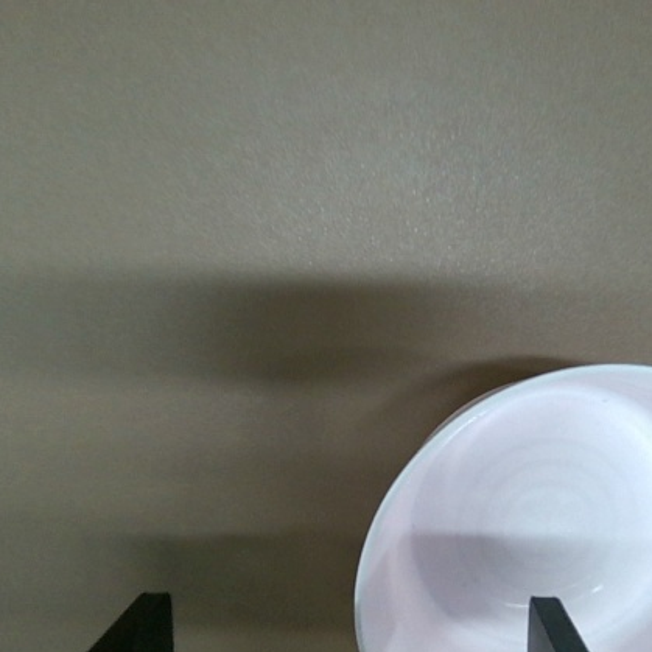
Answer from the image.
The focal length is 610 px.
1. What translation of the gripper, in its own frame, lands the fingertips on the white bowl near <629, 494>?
8.4 cm right, 2.5 cm up, 2.5 cm forward
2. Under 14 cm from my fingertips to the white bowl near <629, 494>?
yep
